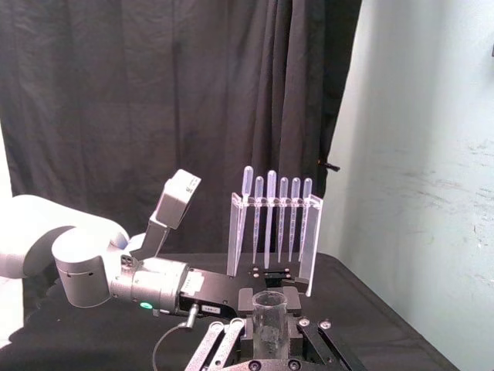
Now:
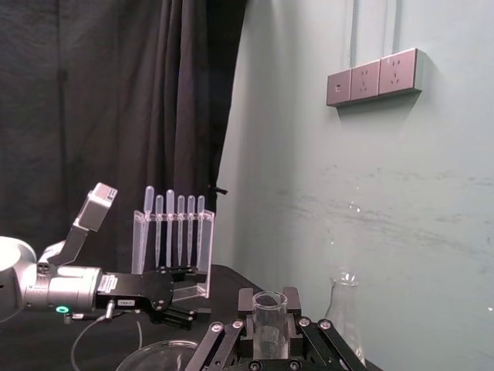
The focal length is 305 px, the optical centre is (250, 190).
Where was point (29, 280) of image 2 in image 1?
[115, 270]
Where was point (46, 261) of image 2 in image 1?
[129, 254]
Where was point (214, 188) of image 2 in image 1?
[325, 164]
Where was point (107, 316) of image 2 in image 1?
[188, 325]
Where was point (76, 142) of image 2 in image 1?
[188, 114]
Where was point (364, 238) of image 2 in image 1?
out of view
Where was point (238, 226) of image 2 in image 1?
[349, 207]
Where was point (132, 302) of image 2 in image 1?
[217, 310]
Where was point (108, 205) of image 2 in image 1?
[186, 200]
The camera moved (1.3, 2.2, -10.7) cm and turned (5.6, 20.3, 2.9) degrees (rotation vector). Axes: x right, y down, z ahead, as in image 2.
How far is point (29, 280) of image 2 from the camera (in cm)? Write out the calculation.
In image 1: (115, 270)
Lens distortion: small
With the camera's turn undone = (115, 270) rotated by (-5.6, -20.3, -2.9) degrees = (-49, 343)
Disparity in x = -49 - 29 = -78 px
Pixels from centre = -49 - 250 = -299 px
Depth = (focal length * move right - pixels from centre * move ahead) / disparity = (305 * 1.3 - (-299) * (-10.7)) / (-78) = (396.5 - 3199.3) / (-78) = -2802.8 / (-78) = 35.9 cm
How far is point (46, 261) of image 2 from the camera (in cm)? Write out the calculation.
In image 1: (129, 254)
Lens distortion: small
With the camera's turn undone = (129, 254) rotated by (-5.6, -20.3, -2.9) degrees = (-25, 318)
Disparity in x = -25 - 46 = -71 px
Pixels from centre = -25 - 250 = -275 px
Depth = (focal length * move right - pixels from centre * move ahead) / disparity = (305 * 1.3 - (-275) * (-10.7)) / (-71) = (396.5 - 2942.5) / (-71) = -2546 / (-71) = 35.9 cm
